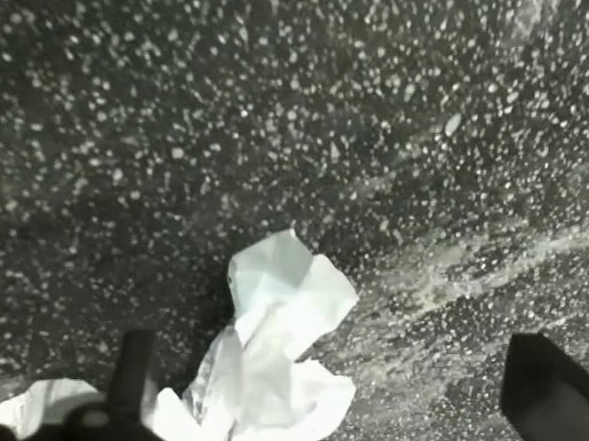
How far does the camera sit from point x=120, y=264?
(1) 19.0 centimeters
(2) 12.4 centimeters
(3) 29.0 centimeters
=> 1
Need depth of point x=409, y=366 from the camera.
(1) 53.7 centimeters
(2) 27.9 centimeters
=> 2
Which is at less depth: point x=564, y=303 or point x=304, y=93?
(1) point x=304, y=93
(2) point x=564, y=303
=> 1
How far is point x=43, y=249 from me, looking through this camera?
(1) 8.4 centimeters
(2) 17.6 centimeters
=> 2
